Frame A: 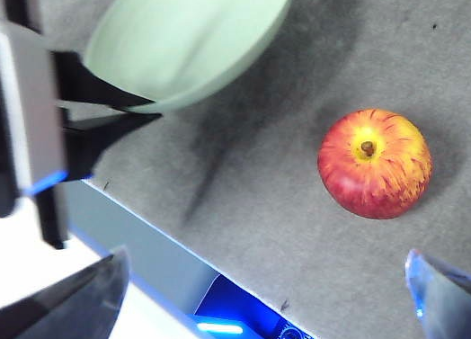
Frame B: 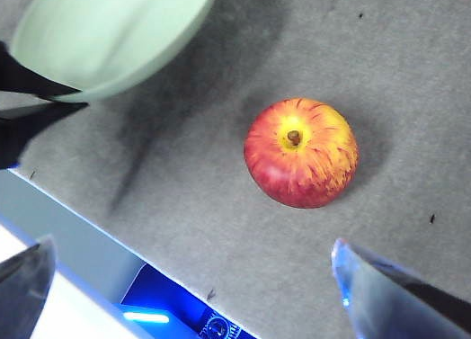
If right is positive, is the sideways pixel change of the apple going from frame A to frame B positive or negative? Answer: negative
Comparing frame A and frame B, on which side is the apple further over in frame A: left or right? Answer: right
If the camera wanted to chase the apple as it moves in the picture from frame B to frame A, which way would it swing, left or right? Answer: right
